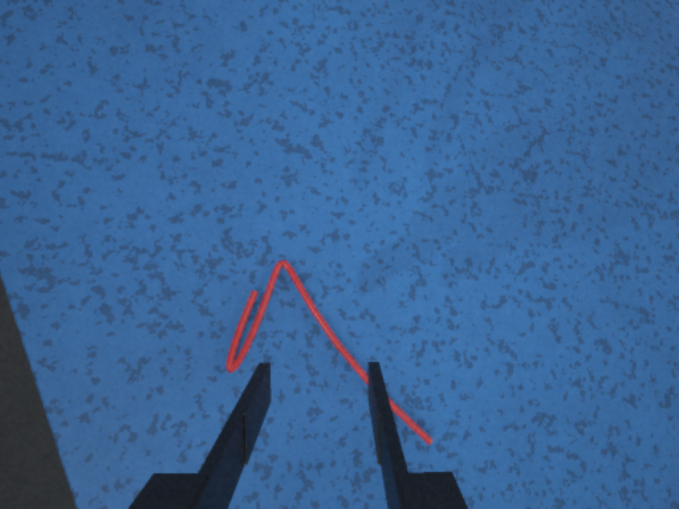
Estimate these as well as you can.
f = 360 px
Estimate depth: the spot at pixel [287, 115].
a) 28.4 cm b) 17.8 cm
a
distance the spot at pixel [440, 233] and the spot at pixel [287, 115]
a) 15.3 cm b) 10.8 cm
a
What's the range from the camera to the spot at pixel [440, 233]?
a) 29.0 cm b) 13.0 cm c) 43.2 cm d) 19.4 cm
a
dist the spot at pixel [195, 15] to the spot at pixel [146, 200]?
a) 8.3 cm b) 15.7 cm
b
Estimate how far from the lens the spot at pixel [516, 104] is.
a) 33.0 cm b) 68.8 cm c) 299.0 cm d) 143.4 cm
a
